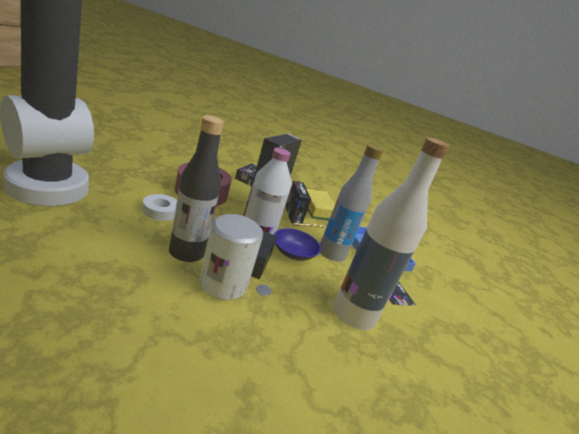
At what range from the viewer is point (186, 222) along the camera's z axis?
0.583 m

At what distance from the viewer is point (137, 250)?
608 millimetres

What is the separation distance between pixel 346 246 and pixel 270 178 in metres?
0.203

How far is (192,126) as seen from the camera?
1211 mm

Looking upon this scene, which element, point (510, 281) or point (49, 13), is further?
point (510, 281)

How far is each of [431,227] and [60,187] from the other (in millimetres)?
884

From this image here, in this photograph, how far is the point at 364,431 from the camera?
0.443 metres

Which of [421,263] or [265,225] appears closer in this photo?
[265,225]

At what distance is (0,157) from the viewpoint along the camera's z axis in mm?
727

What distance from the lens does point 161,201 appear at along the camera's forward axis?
0.732 meters

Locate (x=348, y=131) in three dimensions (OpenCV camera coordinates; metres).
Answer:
(0.279, -0.402, 1.794)

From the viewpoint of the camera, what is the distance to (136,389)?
1.339 feet

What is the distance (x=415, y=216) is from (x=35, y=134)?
571 mm

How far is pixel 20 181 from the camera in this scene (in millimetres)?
618

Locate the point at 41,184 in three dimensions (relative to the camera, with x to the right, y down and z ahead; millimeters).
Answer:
(-408, -53, 626)

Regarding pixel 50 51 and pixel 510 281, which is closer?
pixel 50 51

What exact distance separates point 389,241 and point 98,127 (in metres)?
0.825
